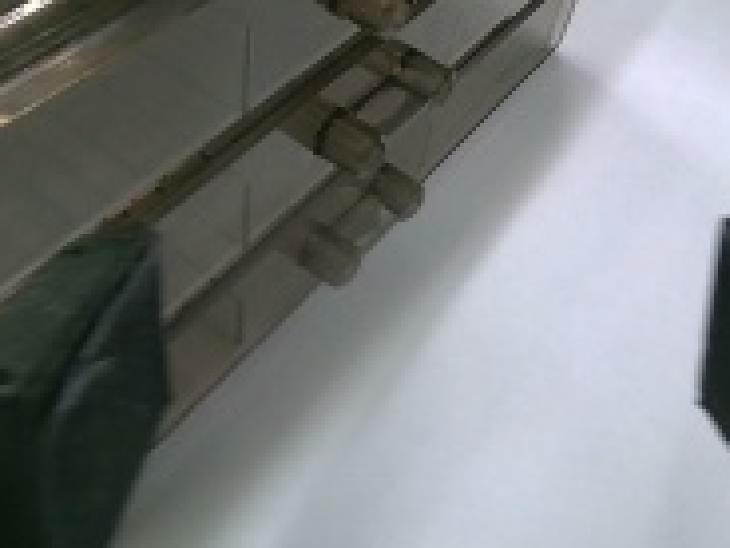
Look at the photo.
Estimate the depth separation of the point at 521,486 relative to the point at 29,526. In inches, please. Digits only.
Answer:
4.7
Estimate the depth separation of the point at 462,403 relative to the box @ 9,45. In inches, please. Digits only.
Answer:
4.5
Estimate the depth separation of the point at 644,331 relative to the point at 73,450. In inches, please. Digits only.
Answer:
5.7
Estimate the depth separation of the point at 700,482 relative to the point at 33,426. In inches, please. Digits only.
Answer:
5.0
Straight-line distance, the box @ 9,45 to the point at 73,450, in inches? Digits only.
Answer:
1.5
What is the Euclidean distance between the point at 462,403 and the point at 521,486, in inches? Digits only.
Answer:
0.9
